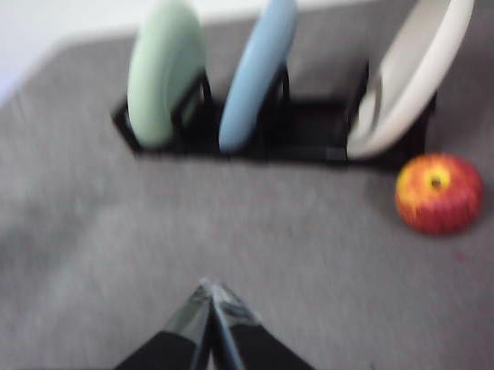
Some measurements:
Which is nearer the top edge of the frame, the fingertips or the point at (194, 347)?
the fingertips
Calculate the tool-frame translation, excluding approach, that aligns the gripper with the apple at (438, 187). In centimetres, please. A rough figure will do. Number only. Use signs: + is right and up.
(20, -4)
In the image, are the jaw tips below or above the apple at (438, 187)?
below
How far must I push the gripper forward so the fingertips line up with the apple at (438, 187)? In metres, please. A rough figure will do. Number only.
0.24
